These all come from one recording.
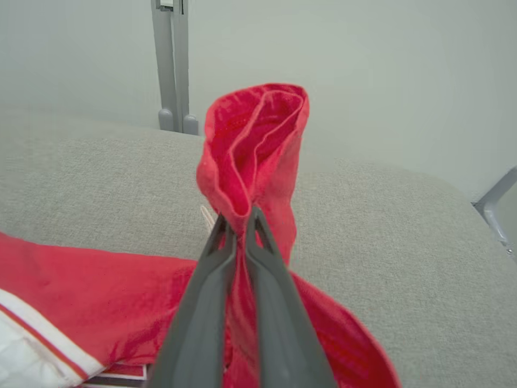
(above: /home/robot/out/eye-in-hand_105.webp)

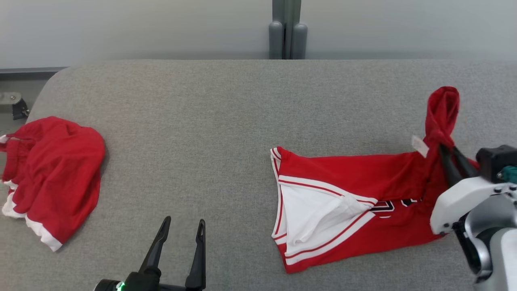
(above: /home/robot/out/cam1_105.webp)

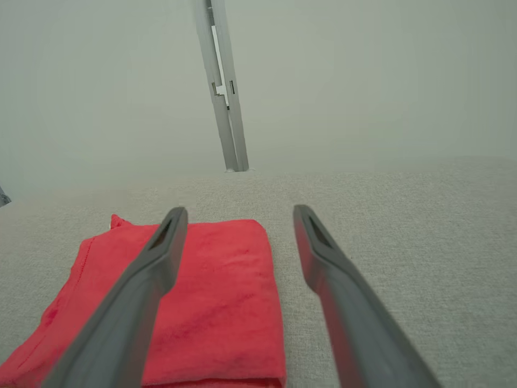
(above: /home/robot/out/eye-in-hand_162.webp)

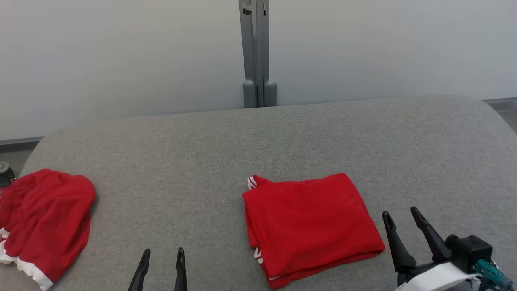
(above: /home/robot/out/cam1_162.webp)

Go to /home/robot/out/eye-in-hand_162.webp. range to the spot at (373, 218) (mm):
329
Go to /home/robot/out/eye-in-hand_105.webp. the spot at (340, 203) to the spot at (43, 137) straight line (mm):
420
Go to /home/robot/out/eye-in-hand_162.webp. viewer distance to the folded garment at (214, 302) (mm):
207
